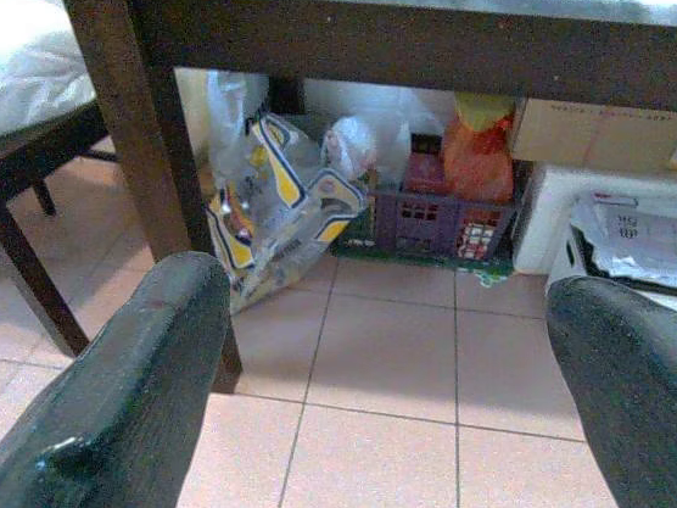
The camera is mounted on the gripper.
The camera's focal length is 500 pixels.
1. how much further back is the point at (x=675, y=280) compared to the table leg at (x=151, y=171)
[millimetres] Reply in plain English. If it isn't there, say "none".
Around 205 mm, I think.
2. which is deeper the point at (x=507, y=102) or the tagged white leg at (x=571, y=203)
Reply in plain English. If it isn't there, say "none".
none
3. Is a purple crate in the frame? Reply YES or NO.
YES
